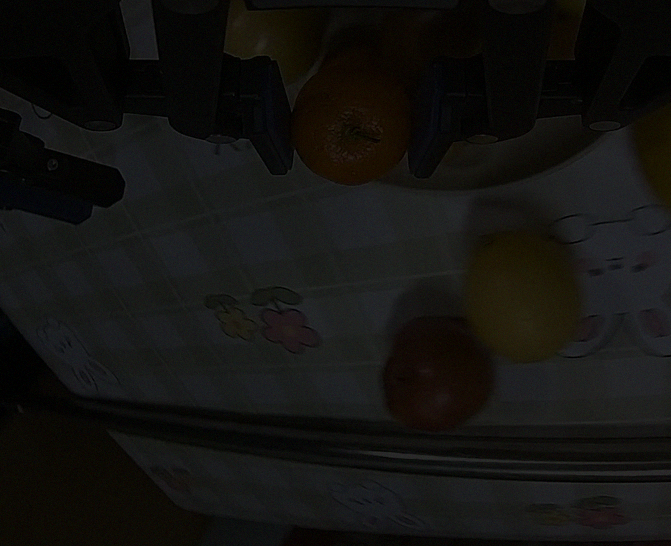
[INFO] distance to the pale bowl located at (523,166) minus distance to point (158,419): -26.9 cm
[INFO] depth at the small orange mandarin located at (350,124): 13.2 cm
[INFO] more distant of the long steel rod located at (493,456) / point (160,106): the long steel rod located at (493,456)
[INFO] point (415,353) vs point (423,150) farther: point (415,353)
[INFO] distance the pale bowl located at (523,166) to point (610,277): 8.3 cm
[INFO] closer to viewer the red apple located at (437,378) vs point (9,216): the red apple located at (437,378)
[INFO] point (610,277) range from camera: 24.4 cm
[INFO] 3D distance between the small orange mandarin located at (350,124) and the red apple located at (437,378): 16.3 cm
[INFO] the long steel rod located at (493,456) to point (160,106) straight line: 30.3 cm
